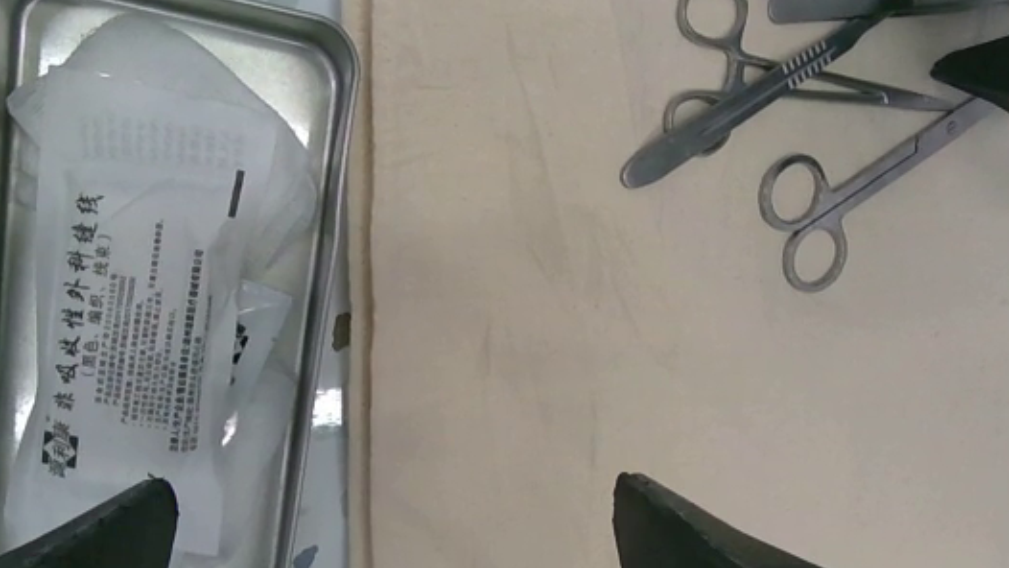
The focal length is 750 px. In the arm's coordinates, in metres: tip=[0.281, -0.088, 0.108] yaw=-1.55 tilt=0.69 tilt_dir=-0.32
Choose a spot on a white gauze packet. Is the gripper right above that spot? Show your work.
White gauze packet: at (158, 279)
Where the gripper would land: (324, 379)
Gap right in the picture ≈ -0.047 m
Gap up in the picture ≈ 0.035 m
Picture right, in the arm's axes = (cos(yaw), sin(yaw)) = (cos(-1.55), sin(-1.55)) = (0.021, -1.000)
Picture up, in the arm's axes = (-sin(yaw), cos(yaw)) = (1.000, 0.021)
Move = gap right × picture right + gap up × picture up = -0.047 × (0.021, -1.000) + 0.035 × (1.000, 0.021) = (0.034, 0.048) m
Target = tip + move = (0.281, -0.088) + (0.034, 0.048) = (0.315, -0.040) m
Distance to move = √(0.034² + 0.048²) = 0.059 m
Lined up (within 0.02 m)? 0.059 ≥ 0.02, so no
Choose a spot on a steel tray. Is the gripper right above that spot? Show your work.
Steel tray: at (14, 12)
Where the gripper would land: (324, 379)
Gap right in the picture ≈ -0.079 m
Gap up in the picture ≈ 0.103 m
Picture right, in the arm's axes = (cos(yaw), sin(yaw)) = (cos(-1.55), sin(-1.55)) = (0.021, -1.000)
Picture up, in the arm's axes = (-sin(yaw), cos(yaw)) = (1.000, 0.021)
Move = gap right × picture right + gap up × picture up = -0.079 × (0.021, -1.000) + 0.103 × (1.000, 0.021) = (0.101, 0.081) m
Target = tip + move = (0.281, -0.088) + (0.101, 0.081) = (0.382, -0.007) m
Distance to move = √(0.101² + 0.081²) = 0.129 m
Lined up (within 0.02 m)? 0.129 ≥ 0.02, so no
